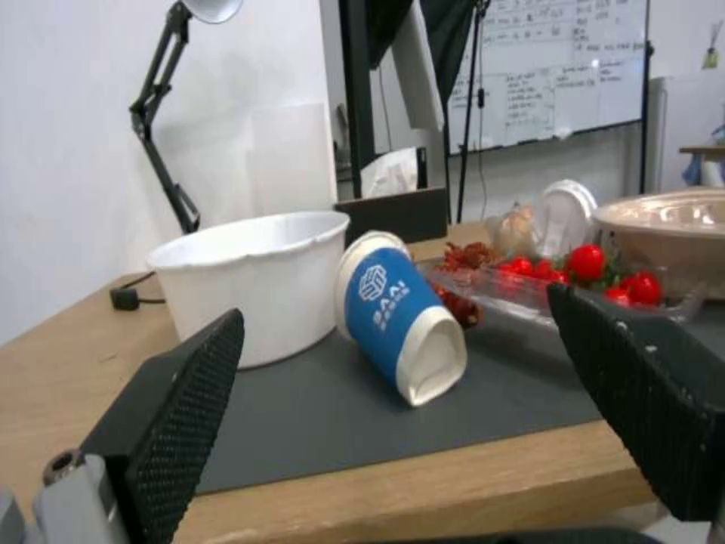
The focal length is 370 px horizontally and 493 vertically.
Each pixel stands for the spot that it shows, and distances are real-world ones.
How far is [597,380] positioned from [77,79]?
945 millimetres

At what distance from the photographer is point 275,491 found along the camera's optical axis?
22.5 cm

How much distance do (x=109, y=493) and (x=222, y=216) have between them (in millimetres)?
796

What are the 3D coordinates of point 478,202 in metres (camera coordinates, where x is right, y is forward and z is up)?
(0.924, 2.932, 0.451)

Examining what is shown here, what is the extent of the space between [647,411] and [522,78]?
283.3 cm

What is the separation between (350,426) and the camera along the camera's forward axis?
266 millimetres

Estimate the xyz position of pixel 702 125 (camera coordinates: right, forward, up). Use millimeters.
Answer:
(2447, 2619, 822)

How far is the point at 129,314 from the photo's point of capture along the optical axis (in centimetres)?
55.8

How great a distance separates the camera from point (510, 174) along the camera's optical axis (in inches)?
114.72

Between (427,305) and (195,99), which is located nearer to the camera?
(427,305)

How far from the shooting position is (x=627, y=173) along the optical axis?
9.764ft

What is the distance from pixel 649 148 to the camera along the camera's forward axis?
8.902 ft

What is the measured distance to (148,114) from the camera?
2.119ft

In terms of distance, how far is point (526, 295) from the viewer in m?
0.328

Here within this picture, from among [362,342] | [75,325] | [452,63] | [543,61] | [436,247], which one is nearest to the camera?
[362,342]

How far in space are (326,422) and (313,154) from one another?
555mm

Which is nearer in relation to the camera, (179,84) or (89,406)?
(89,406)

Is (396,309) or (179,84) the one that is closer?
(396,309)

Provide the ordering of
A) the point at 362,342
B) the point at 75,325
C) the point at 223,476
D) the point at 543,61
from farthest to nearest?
the point at 543,61 > the point at 75,325 > the point at 362,342 > the point at 223,476

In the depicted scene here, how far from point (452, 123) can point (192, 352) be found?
2.640m

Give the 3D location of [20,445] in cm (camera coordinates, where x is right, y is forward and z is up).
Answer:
(-29.6, 31.4, -10.8)

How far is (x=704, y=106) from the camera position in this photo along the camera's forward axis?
2594mm

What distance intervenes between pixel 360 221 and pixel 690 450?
642mm
